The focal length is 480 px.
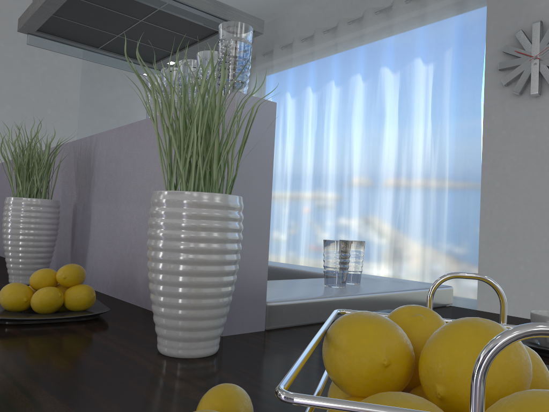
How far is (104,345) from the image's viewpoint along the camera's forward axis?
2.46 ft

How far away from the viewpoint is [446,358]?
9.3 inches

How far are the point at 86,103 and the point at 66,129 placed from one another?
3.52 ft

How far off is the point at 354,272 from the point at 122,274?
602 millimetres

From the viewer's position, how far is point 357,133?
14.6ft

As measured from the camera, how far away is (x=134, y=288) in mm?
1133

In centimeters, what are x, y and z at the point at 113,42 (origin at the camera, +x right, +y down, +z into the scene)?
(-90, -92, 267)

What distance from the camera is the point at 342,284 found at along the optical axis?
1.19m

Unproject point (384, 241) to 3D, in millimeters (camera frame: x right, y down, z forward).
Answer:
(958, 307, 4153)

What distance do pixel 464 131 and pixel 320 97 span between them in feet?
5.37

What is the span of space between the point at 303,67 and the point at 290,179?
1209 mm

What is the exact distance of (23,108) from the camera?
3.73 meters

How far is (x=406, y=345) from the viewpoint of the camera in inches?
10.3

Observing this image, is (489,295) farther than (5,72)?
No

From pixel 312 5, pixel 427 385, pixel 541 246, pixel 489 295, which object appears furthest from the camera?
pixel 312 5

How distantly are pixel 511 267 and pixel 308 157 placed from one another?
232 centimetres

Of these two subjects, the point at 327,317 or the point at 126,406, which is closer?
the point at 126,406

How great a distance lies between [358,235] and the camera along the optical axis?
429 cm

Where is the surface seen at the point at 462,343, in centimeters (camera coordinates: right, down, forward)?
(9, 7, 24)

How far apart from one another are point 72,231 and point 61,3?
4.19 ft

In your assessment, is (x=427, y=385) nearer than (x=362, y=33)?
Yes

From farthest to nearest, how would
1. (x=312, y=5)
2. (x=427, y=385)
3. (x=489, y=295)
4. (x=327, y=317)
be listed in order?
(x=312, y=5) > (x=489, y=295) > (x=327, y=317) > (x=427, y=385)

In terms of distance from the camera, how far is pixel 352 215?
4.47 m
